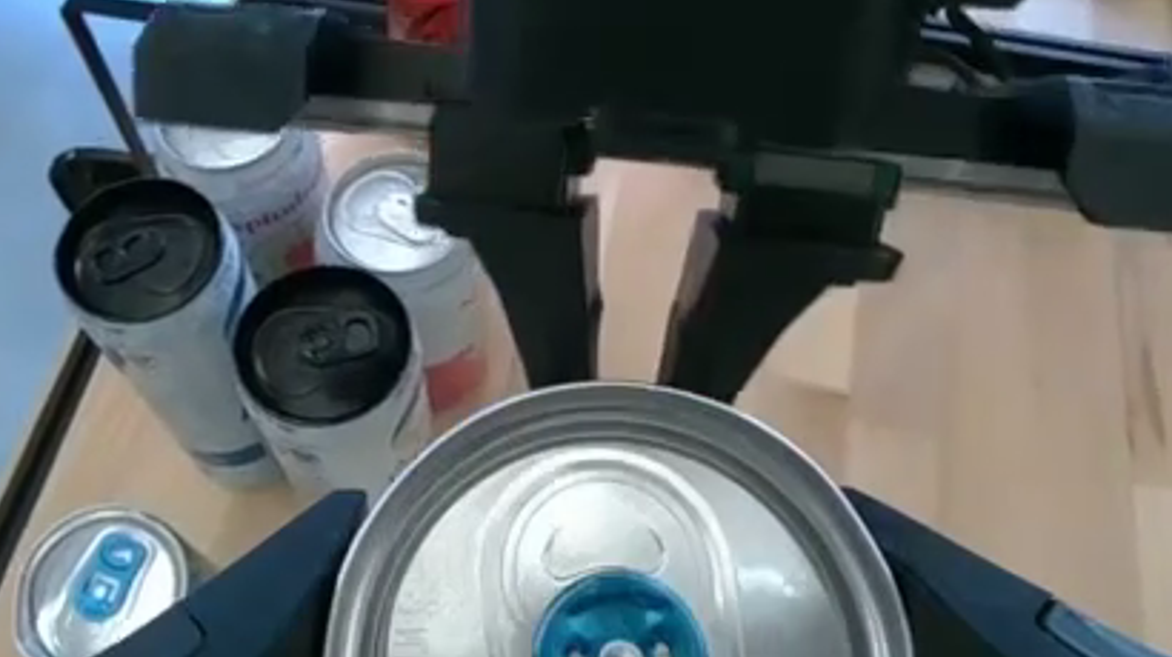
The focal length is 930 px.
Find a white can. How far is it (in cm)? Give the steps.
Pixel: (327, 344)
Edges: (248, 403), (418, 365)
Apparent size = √((418 − 248)² + (403 − 365)²) = 174 px
True size ≈ 5.1 cm
Depth = focal length × true size ÷ apparent size = 930 × 5.1 ÷ 174 = 27.3 cm
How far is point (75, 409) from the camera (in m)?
0.469
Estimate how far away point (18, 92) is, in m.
1.720
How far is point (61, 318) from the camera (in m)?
1.488
